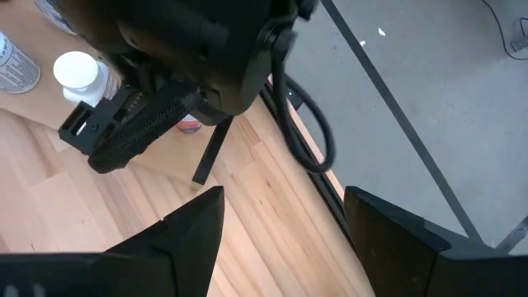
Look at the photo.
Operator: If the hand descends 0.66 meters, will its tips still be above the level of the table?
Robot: No
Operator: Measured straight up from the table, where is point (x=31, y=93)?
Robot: It's 0.045 meters up.
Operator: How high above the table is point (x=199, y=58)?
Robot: Its height is 0.298 meters.
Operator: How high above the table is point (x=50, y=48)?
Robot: Its height is 0.046 meters.
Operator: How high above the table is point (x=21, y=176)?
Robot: Its height is 0.000 meters.
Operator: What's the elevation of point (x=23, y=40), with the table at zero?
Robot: Its height is 0.046 meters.
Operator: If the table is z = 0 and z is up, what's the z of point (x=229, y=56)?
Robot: It's 0.306 meters up.
